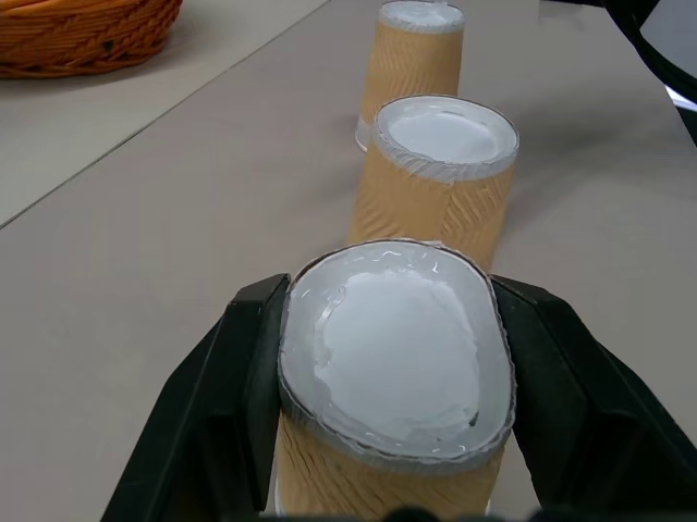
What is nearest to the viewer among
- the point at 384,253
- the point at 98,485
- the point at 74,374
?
the point at 384,253

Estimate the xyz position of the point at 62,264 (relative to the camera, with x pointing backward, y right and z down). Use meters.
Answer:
(-0.197, -0.132, 0.001)

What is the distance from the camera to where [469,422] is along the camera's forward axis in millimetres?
70

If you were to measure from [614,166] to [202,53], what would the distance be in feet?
1.154

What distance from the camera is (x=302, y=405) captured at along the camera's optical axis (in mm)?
72

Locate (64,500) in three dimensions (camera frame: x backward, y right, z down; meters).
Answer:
(-0.127, -0.085, 0.072)

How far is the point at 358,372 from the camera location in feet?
0.251

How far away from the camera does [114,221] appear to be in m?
0.221

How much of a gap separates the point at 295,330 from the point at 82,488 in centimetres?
10.1

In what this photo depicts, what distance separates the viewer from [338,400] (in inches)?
2.86

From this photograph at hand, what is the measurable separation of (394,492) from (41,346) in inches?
6.29

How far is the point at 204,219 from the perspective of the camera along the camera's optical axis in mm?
225

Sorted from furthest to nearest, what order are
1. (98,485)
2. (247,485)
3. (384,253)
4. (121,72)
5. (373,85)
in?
(121,72)
(373,85)
(98,485)
(384,253)
(247,485)

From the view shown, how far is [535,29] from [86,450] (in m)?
0.568

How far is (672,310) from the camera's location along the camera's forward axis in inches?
7.72

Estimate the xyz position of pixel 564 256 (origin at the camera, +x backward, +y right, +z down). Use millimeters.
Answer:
(-219, 112, -3)

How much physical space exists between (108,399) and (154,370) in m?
0.018

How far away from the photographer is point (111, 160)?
0.853 ft

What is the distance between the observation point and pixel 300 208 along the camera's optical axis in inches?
9.29

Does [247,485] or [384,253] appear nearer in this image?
[247,485]

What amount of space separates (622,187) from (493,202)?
0.175m

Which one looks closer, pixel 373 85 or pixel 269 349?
pixel 269 349

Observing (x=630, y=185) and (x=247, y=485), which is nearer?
(x=247, y=485)
